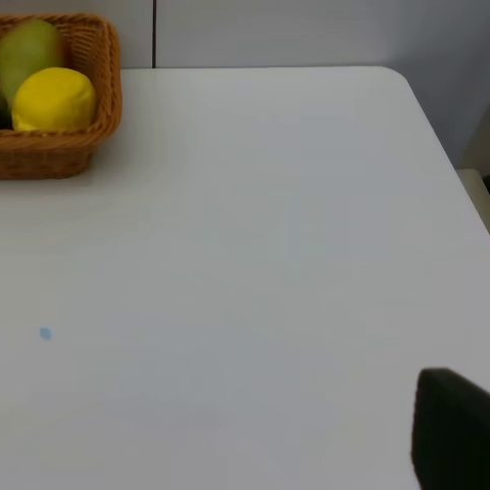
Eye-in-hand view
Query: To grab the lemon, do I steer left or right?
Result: Left.
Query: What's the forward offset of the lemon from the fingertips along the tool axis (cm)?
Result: 41.7 cm.
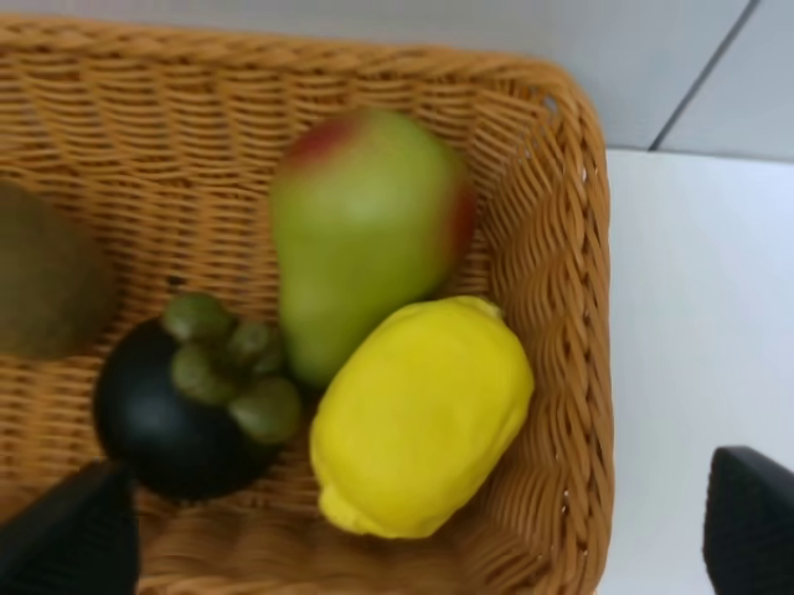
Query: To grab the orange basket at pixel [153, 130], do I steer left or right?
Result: Left.
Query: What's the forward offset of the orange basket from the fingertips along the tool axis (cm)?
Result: 21.9 cm.
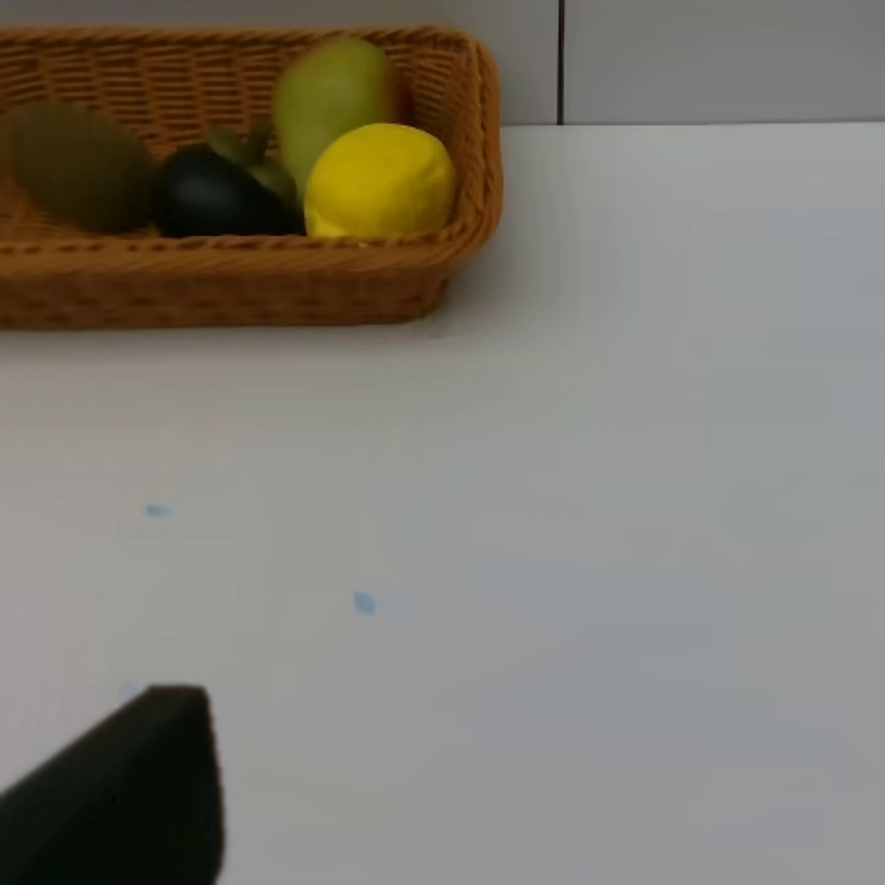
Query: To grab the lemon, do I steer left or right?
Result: Left.
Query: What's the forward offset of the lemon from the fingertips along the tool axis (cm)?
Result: 41.7 cm.
